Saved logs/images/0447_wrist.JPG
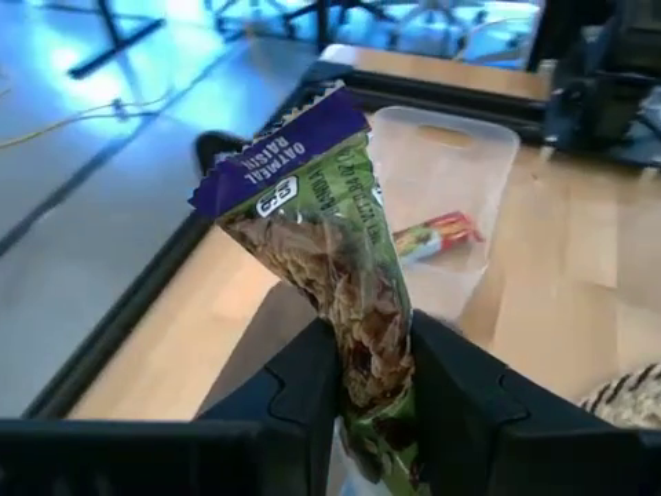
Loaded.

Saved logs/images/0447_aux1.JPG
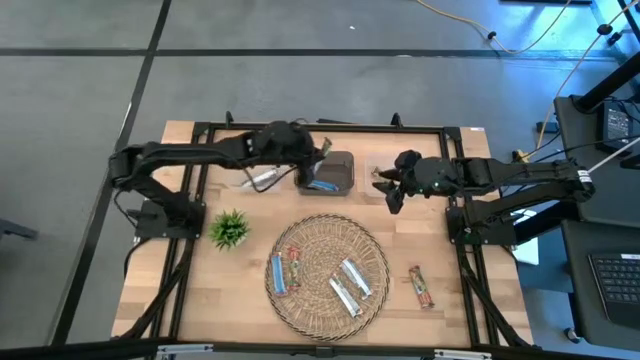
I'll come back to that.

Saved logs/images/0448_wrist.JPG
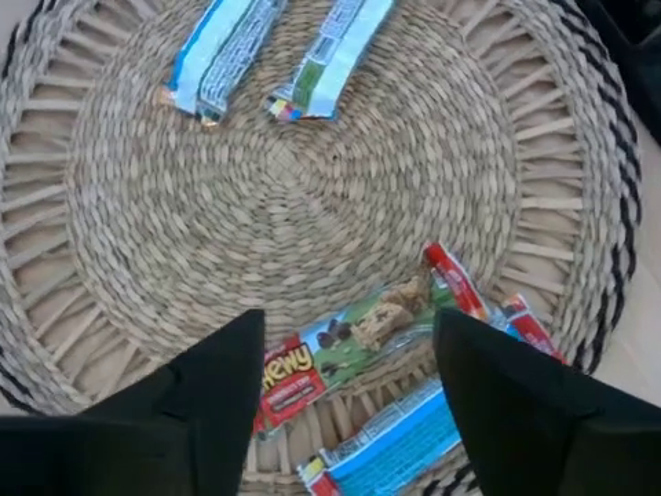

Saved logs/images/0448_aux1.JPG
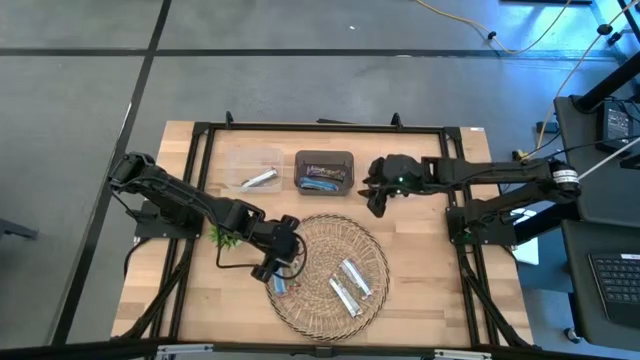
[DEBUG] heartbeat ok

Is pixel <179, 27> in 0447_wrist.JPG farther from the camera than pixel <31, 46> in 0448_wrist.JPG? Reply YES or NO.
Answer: YES
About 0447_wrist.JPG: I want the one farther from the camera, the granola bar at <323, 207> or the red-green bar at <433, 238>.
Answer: the red-green bar
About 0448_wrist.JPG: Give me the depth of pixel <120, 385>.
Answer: approximately 0.218 metres
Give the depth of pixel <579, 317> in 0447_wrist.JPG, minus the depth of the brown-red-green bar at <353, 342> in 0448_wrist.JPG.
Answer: 0.178 metres
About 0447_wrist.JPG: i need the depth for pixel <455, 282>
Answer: approximately 0.409 metres
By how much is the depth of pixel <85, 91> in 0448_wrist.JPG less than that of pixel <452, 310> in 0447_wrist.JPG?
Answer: 0.131 metres
